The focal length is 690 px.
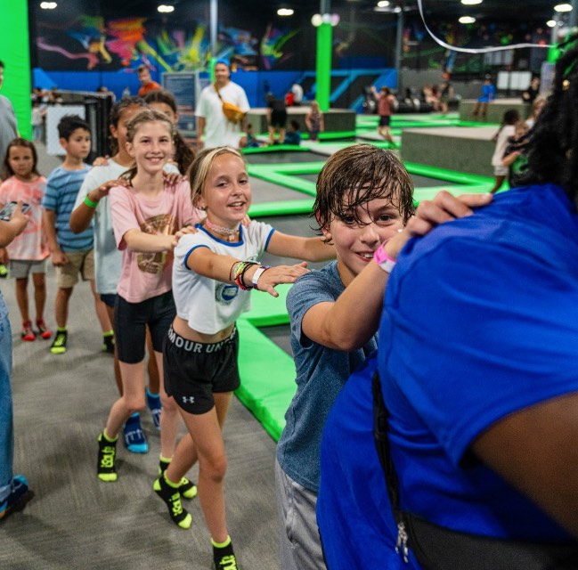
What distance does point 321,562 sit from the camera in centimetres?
131

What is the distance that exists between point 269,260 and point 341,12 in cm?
2547

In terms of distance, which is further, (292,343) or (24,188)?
(24,188)

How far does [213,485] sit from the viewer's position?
2.20 meters

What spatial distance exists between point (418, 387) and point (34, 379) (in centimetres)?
349

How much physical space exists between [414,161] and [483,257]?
11.5m

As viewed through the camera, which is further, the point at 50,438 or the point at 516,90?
the point at 516,90

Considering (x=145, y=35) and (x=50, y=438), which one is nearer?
(x=50, y=438)

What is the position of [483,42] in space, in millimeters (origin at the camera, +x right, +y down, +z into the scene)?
(8809, -11011, 31344)

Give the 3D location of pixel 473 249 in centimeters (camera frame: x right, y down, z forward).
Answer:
(18, -3, 66)

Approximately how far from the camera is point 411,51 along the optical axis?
1195 inches

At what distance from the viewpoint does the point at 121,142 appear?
321 centimetres

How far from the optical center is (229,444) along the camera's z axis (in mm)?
3084

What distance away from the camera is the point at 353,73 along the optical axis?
27.6 meters

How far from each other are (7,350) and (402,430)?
1.94 meters

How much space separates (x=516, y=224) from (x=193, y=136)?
32.3 feet

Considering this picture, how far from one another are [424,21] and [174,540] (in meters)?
1.88

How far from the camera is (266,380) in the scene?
11.5 ft

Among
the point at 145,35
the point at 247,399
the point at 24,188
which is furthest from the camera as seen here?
the point at 145,35

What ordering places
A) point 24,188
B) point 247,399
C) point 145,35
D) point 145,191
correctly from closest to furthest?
1. point 145,191
2. point 247,399
3. point 24,188
4. point 145,35

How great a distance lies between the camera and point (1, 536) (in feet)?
8.11

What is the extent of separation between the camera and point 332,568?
99 cm

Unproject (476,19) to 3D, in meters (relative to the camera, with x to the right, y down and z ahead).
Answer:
(8.42, -11.91, 30.95)
